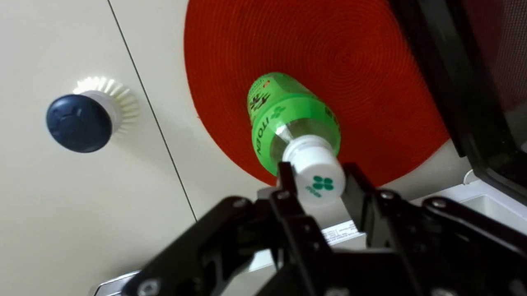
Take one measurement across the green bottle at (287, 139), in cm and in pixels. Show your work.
Real size ≈ 6.4 cm
Opposite edges: (252, 144), (339, 132)
Size in the image = √((339 − 252)² + (144 − 132)²) = 88 px
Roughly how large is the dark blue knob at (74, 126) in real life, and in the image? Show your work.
Real size ≈ 5.4 cm
Opposite edges: (59, 143), (98, 103)
Size in the image = √((98 − 59)² + (143 − 103)²) = 56 px
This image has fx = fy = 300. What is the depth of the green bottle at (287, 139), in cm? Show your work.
Depth = focal length × real size / size in the image = 300 × 6.4 / 88 = 21.8 cm
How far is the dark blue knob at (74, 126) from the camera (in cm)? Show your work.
Depth = focal length × real size / size in the image = 300 × 5.4 / 56 = 28.9 cm
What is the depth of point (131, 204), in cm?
40.1
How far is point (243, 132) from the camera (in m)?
0.378
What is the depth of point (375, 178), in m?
0.417
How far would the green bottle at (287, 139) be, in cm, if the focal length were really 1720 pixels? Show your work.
Depth = focal length × real size / size in the image = 1720 × 6.4 / 88 = 125.1 cm
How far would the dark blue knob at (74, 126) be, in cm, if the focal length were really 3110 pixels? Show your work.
Depth = focal length × real size / size in the image = 3110 × 5.4 / 56 = 299.9 cm
